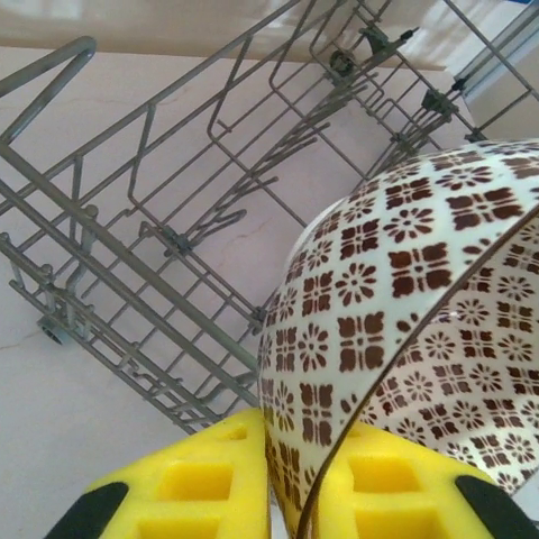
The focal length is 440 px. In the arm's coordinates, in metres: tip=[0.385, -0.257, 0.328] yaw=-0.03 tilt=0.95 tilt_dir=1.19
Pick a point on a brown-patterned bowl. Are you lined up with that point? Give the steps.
Brown-patterned bowl: pixel (420, 317)
Where the gripper would land, going straight down: (129, 457)
Error right in the image ≈ -0.003 m
Error up in the image ≈ 0.011 m
Image right, in the arm's axes = (cos(yaw), sin(yaw)) = (cos(-0.03), sin(-0.03)) = (1.000, -0.030)
Image up, in the arm's axes = (-sin(yaw), cos(yaw)) = (0.030, 1.000)
Move = error right * image right + error up * image up = -0.003 * (1.000, -0.030) + 0.011 * (0.030, 1.000) = (-0.003, 0.011) m
Target = tip + move = (0.385, -0.257) + (-0.003, 0.011) = (0.382, -0.246) m
Distance to move = sqrt((-0.003)^2 + 0.011^2) = 0.011 m
Lined up (within 0.02 m)? 0.011 < 0.02, so yes
